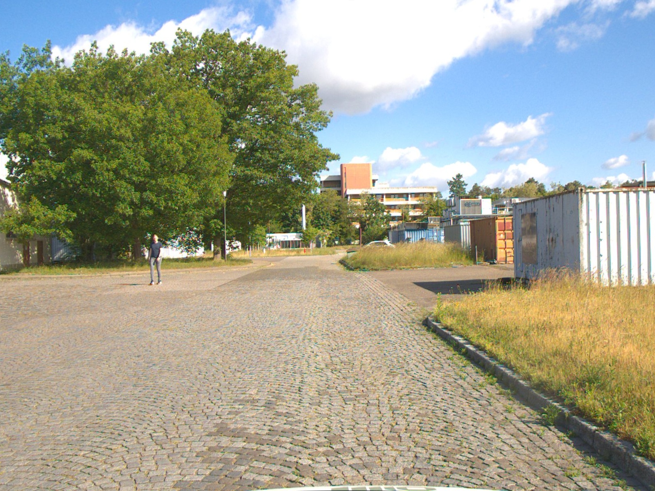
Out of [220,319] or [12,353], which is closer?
[12,353]

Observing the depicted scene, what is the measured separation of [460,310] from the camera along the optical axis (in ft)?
39.7

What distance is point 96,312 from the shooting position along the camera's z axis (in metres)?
15.7

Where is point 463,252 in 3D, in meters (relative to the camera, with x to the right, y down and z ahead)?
(7.92, 0.37, 38.31)

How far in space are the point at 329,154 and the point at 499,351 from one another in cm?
4329

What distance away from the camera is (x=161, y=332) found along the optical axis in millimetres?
12040

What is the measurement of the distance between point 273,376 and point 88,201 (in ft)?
110

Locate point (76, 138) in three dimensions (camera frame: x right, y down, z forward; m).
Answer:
(-13.79, -5.58, 36.76)

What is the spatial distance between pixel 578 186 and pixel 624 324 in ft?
27.8

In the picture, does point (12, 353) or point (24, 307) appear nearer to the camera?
point (12, 353)

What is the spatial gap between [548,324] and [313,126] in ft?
147

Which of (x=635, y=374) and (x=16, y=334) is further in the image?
(x=16, y=334)

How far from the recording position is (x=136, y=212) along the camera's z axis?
38.1 m

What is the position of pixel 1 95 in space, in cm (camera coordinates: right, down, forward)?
(-1871, -825, 3859)

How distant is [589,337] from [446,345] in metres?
2.56

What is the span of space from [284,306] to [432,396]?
31.2 ft

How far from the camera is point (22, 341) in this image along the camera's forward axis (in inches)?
451

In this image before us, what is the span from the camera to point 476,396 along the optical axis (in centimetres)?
676

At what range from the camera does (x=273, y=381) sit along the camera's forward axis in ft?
24.0

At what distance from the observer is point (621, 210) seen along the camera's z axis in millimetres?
16440

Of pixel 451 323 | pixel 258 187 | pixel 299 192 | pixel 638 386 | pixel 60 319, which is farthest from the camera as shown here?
pixel 258 187

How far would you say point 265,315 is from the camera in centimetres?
1403

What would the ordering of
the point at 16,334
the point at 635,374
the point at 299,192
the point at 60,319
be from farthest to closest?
the point at 299,192, the point at 60,319, the point at 16,334, the point at 635,374
